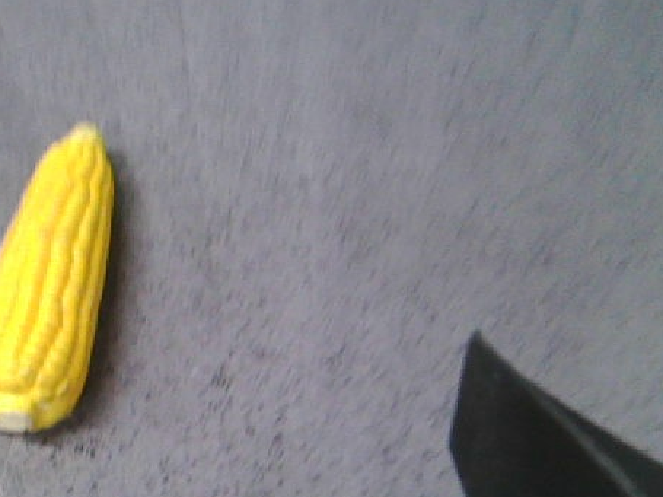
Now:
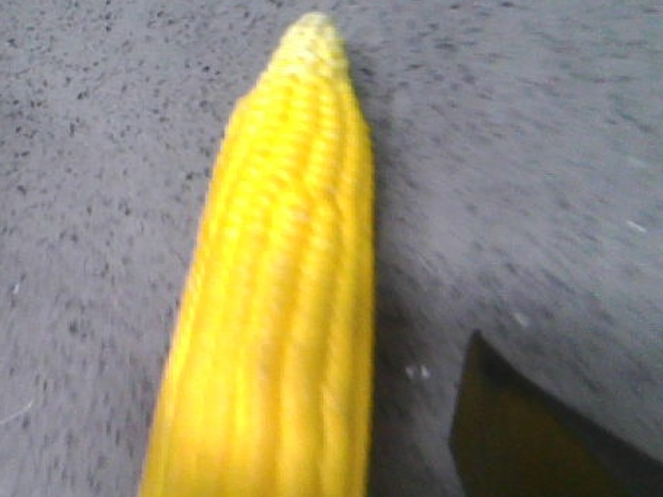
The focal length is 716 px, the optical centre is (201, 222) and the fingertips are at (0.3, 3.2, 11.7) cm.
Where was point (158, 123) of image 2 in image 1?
[2, 191]
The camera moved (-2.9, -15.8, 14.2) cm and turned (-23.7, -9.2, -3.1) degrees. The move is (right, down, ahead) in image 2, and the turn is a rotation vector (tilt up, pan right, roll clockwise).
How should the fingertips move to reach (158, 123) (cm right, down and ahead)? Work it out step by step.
In image 1: (2, 191)
Lens distortion: small
With the camera's turn undone = (2, 191) rotated by (23.7, 9.2, 3.1) degrees = (118, -133)
Shift in y = -133 - 123 = -256 px
Pixels from centre = -133 - 222 = -355 px
Depth = (focal length · move down - pixels from centre · move ahead) / shift = (716 · (-15.8) - (-355) · 14.2) / (-256) = (-11312.8 - (-5041)) / (-256) = -6271.8 / (-256) = 24.5 cm
Right of the camera = (x - centre x) · depth / focal length = (158 - 201) · 24.5 / 716 = -1.5 cm
Down from the camera = (y - centre y) · depth / focal length = (123 - 222) · 24.5 / 716 = -3.4 cm
From the fingertips = (right, down, depth) - fingertips = (-1.5, -3.4, 24.5) - (0.3, 3.2, 11.7) = (-1.8, -6.6, 12.8) cm
Would closing now pinch that exact spot? no
